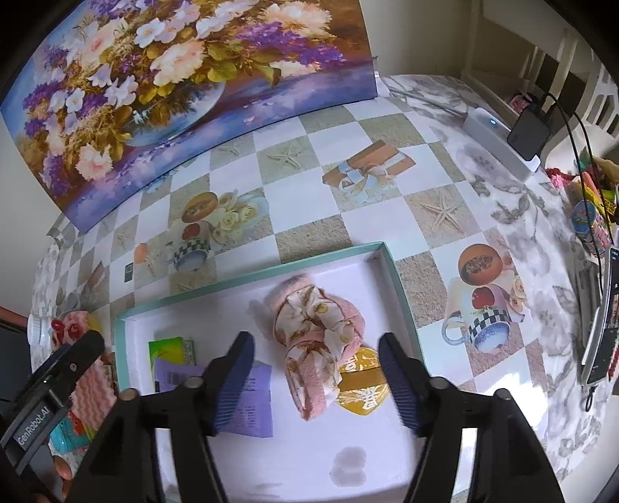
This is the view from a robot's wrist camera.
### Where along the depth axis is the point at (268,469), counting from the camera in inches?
6.2

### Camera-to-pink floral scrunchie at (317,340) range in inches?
6.2

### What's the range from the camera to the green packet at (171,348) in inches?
7.1

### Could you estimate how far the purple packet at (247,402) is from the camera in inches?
6.4

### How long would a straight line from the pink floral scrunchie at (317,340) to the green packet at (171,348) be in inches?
5.3

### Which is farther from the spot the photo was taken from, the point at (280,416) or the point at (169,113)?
point at (169,113)

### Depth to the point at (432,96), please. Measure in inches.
10.2

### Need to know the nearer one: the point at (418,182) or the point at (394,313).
point at (394,313)

